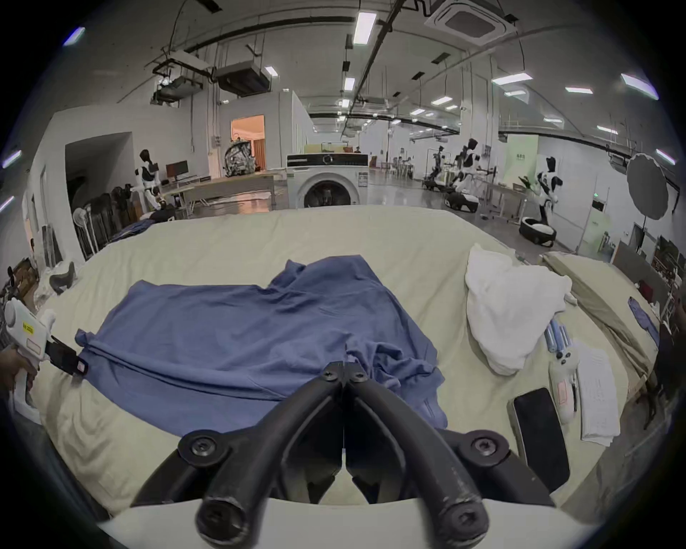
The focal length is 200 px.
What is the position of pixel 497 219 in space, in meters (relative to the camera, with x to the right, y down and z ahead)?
(3.311, -1.183, 3.422)

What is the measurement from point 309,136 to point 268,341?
8318mm

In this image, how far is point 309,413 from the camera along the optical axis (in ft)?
0.23

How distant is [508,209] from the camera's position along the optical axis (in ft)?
12.66

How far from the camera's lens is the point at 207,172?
4.51m

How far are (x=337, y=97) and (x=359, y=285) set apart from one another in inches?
330.77

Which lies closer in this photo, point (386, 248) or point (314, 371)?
point (314, 371)

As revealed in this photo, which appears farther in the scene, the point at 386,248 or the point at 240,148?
the point at 240,148

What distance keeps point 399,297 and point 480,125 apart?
7.11m

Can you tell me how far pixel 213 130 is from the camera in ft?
13.81

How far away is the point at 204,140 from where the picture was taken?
4.04m

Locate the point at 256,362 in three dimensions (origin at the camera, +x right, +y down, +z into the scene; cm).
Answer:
(-11.9, 12.2, 24.8)

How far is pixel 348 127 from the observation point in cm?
622.5

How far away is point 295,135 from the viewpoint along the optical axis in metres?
5.31

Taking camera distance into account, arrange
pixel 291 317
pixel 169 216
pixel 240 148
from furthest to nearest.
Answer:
pixel 169 216 > pixel 240 148 > pixel 291 317

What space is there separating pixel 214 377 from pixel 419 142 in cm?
802.1

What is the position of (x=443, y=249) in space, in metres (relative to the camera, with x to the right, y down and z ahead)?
(0.291, -0.072, 0.538)

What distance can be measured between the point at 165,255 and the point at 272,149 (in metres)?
6.13

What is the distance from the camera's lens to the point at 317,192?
1.42m

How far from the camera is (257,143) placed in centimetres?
503.9

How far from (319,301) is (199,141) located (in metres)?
6.68

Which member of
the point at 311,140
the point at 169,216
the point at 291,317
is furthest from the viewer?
the point at 311,140

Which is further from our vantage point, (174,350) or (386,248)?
(386,248)
